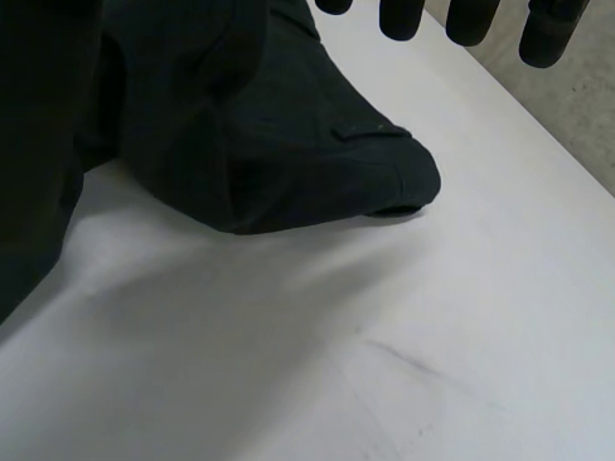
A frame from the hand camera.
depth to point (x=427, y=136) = 0.513 m.
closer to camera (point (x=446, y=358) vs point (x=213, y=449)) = Point (x=213, y=449).
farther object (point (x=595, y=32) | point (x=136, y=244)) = Point (x=595, y=32).
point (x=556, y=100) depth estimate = 0.627 m.
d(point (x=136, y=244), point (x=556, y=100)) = 0.555 m.
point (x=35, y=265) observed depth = 0.286 m.
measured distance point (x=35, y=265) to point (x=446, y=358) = 0.291 m.
